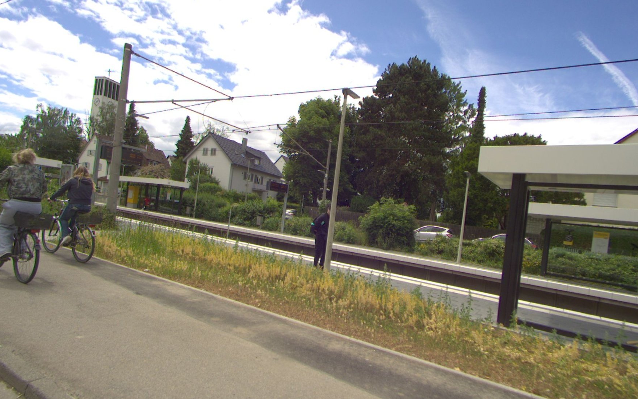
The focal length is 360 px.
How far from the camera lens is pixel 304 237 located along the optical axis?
2265cm

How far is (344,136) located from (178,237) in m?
4.75

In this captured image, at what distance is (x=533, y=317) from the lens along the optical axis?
6465 millimetres

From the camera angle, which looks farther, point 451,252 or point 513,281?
point 451,252

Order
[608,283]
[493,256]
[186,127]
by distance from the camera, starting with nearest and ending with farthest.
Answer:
[608,283] → [493,256] → [186,127]

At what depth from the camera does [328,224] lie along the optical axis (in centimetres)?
832

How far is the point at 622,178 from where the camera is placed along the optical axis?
5152 mm

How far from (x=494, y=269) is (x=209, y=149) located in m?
46.1

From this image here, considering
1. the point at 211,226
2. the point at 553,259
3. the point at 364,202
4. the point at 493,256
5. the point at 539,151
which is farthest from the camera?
the point at 364,202

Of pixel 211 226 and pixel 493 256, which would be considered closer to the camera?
pixel 493 256

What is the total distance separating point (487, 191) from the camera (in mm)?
25366

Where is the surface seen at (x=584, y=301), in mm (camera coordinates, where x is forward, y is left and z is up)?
(12740, -9435, -3492)

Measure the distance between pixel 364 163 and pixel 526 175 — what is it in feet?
110

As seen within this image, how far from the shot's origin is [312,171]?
36.4m

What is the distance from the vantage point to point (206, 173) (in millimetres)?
50495

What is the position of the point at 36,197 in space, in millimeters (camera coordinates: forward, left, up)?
(4935, 3915, 26)

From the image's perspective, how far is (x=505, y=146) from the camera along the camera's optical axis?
18.8 ft

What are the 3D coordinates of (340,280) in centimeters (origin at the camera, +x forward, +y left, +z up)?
(622, -37, -136)

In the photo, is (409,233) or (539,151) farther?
(409,233)

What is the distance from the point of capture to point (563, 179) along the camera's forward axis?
229 inches

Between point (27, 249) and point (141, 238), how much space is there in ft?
13.5

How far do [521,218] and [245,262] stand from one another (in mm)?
5091

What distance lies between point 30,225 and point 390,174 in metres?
29.1
